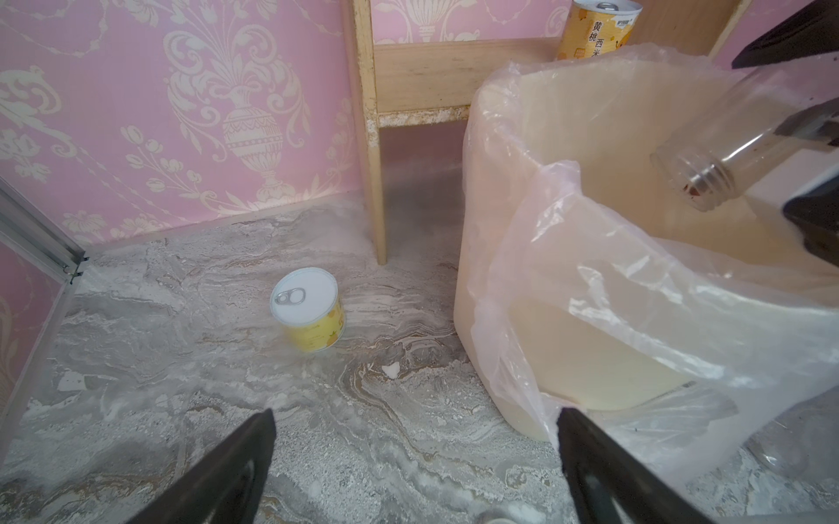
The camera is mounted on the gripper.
How wide is the yellow tin, so I know how far to open the claw?
Answer:
Somewhere near 2.7 inches.
From this vantage point, how far off is the thin plastic liner?
Answer:
Maybe 4.3 inches.
